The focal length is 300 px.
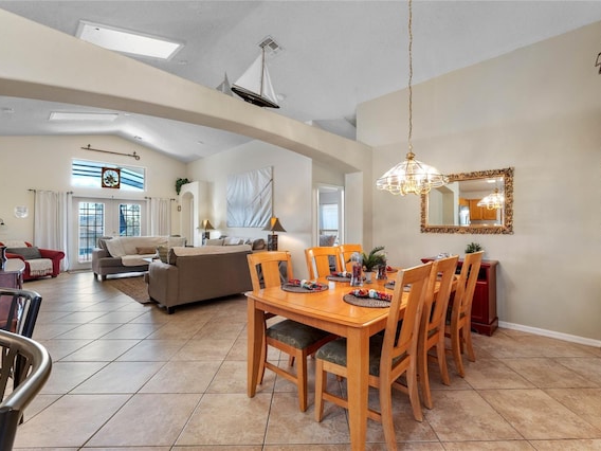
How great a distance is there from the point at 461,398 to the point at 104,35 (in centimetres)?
484

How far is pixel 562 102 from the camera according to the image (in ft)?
9.70

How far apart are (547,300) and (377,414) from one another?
2679 millimetres

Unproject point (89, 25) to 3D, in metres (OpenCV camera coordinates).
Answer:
(-2.14, -2.03, 3.12)

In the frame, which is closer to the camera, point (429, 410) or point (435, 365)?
point (429, 410)

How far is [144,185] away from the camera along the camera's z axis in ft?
28.8

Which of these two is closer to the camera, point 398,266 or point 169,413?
point 169,413

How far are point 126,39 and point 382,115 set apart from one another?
134 inches

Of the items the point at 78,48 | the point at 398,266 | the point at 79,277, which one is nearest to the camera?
the point at 78,48

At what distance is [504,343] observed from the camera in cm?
290

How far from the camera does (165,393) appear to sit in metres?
2.16

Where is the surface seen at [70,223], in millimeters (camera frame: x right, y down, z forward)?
(-5643, -37, 7570)

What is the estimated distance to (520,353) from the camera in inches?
106

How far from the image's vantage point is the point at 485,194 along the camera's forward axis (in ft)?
11.4

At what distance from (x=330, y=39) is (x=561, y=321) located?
3.96 m

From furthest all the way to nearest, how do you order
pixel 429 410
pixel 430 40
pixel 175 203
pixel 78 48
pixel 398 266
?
pixel 175 203
pixel 398 266
pixel 430 40
pixel 78 48
pixel 429 410

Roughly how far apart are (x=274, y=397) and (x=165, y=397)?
2.49 ft

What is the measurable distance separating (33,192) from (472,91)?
900 centimetres

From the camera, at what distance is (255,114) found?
3.29 metres

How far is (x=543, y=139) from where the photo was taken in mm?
3070

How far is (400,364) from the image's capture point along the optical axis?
5.61ft

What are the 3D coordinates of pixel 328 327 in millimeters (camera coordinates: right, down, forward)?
(162, 573, 1664)

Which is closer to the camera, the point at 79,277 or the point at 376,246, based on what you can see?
the point at 376,246
